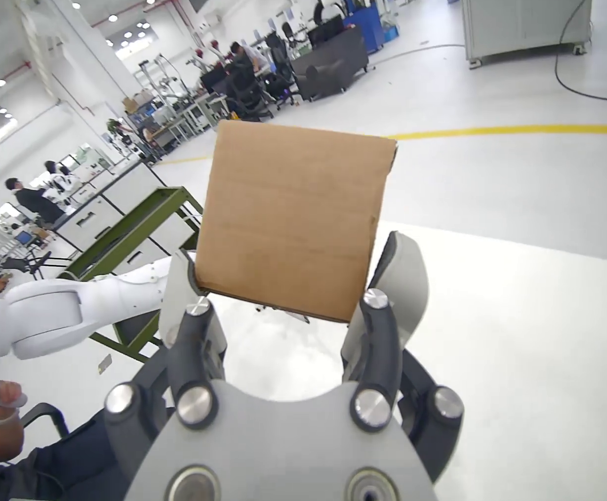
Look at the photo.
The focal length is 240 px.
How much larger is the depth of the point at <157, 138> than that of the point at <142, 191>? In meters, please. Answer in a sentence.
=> Subtracting the depth of the point at <142, 191> from that of the point at <157, 138> gives 3.25 m.
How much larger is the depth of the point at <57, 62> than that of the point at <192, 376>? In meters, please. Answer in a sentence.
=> Subtracting the depth of the point at <192, 376> from that of the point at <57, 62> gives 4.12 m.
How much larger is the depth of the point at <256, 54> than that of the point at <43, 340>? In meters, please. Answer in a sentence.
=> Subtracting the depth of the point at <43, 340> from that of the point at <256, 54> gives 3.40 m.
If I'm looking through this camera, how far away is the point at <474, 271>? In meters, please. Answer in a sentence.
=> Along the camera's viewing axis, the point at <474, 271> is 0.41 m out.
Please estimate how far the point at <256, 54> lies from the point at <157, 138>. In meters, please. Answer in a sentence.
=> The point at <256, 54> and the point at <157, 138> are 2.70 m apart.
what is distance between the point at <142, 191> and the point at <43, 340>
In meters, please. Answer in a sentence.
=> Measured point to point, the point at <142, 191> and the point at <43, 340> are 1.41 m apart.
